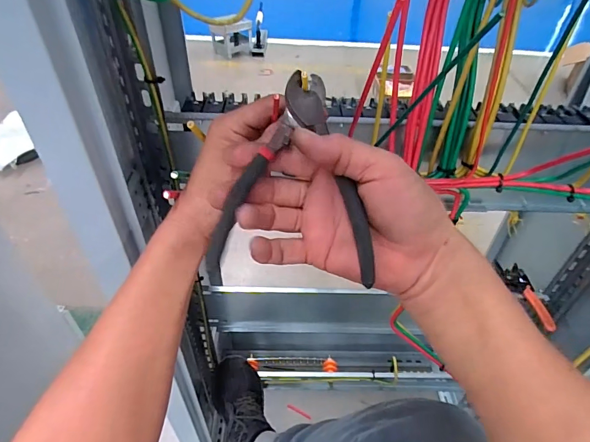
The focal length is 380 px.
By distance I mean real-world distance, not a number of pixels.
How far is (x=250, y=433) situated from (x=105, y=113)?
0.634 metres

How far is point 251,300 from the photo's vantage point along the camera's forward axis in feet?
3.246

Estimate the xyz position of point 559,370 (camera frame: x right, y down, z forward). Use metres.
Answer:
(0.168, 0.095, 0.242)

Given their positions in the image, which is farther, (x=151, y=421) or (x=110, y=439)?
(x=151, y=421)

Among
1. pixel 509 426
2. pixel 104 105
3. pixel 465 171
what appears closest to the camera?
pixel 509 426

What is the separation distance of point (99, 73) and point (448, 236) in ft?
1.230

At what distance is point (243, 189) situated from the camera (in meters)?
0.260

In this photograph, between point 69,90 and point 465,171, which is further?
point 465,171

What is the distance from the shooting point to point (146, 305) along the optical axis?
28.4 centimetres

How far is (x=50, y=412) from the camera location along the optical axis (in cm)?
24.7

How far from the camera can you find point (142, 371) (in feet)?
0.914

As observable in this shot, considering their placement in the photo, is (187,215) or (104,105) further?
(104,105)

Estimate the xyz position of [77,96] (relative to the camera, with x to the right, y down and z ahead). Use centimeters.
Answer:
(-15.6, -9.0, 27.9)

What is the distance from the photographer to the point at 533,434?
233 mm

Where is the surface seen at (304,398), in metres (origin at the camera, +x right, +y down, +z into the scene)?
(0.029, 0.519, 1.121)

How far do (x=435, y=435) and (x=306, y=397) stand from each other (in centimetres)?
77.1

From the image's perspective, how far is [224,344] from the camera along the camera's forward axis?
3.794 ft

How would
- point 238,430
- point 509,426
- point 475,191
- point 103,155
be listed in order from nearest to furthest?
point 509,426 → point 103,155 → point 475,191 → point 238,430

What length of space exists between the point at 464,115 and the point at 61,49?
15.29 inches

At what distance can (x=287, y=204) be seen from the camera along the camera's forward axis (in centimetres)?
28.6

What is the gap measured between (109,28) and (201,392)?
761 mm

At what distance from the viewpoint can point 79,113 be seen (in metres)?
0.286

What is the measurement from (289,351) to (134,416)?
100.0 cm
